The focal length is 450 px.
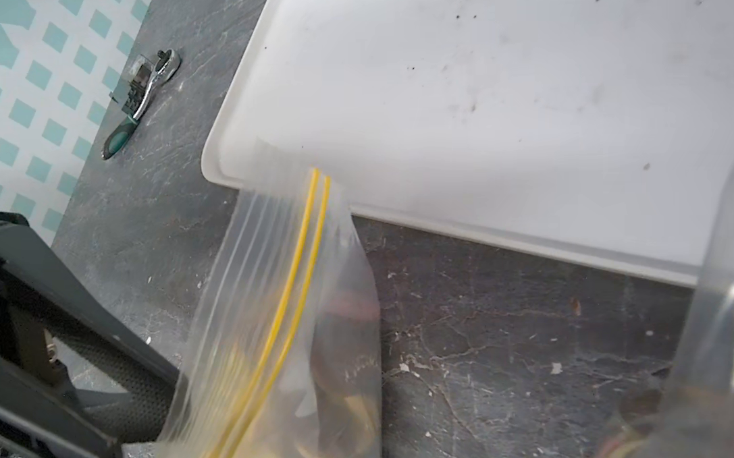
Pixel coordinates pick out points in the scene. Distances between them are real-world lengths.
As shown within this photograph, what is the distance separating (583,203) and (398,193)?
3.49 inches

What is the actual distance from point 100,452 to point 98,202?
52.3 centimetres

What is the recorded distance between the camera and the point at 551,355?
0.21 metres

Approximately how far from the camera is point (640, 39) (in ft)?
0.80

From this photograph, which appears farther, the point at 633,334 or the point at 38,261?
the point at 633,334

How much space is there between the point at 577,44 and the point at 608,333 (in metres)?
0.13

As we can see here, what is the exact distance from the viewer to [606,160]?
8.98 inches

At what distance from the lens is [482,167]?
25.6cm

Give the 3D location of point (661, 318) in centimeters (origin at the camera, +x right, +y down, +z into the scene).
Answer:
(10.2, 3.2, 19.7)

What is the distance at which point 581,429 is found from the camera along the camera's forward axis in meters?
0.19

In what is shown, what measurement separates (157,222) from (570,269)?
351mm

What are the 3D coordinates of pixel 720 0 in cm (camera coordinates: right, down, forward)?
(13.2, -8.1, 23.3)

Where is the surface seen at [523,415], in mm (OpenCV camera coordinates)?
(61, 72, 203)

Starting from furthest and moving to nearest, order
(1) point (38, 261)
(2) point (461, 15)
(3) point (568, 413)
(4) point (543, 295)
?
(2) point (461, 15)
(4) point (543, 295)
(3) point (568, 413)
(1) point (38, 261)

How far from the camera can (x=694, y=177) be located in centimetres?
21.0

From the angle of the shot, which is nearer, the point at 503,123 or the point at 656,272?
the point at 656,272

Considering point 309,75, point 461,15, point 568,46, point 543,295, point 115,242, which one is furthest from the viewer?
point 115,242

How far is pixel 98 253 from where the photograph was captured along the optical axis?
46.9 centimetres

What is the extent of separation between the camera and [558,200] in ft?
0.76

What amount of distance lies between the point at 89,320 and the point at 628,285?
0.648ft

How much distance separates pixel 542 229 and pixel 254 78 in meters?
0.28

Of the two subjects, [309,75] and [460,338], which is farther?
[309,75]

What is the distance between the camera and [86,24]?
2.152 feet
